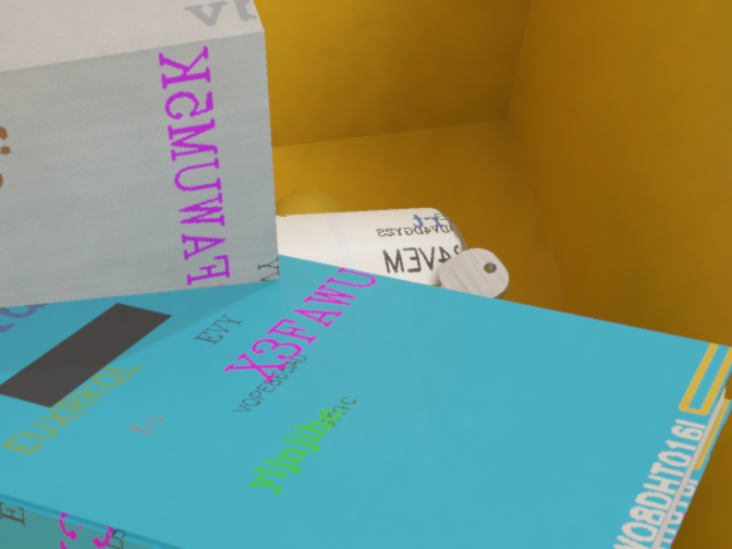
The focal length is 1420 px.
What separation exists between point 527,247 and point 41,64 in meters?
0.305

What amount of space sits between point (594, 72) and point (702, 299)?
10.4cm

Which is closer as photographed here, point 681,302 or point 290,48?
point 681,302

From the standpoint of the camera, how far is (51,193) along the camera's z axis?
1.045ft

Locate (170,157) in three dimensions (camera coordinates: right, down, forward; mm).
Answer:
(-44, -26, 320)

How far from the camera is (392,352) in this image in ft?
1.056

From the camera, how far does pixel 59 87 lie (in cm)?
30.0

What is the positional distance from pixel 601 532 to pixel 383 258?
17.8cm

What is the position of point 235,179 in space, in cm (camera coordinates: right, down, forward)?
(-3.0, -2.2, 33.0)

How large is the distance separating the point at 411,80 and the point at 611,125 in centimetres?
11.6

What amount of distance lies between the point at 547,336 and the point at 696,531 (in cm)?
15.6

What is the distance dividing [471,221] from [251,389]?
281 mm

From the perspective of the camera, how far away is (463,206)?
22.76 inches

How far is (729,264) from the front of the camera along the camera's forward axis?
40.4cm

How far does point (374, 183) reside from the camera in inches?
22.92

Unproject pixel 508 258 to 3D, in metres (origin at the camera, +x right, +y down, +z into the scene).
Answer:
(0.056, -0.006, 0.564)

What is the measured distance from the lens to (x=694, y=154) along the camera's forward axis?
1.370ft

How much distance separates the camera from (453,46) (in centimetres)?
56.3

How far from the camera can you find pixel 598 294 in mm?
519
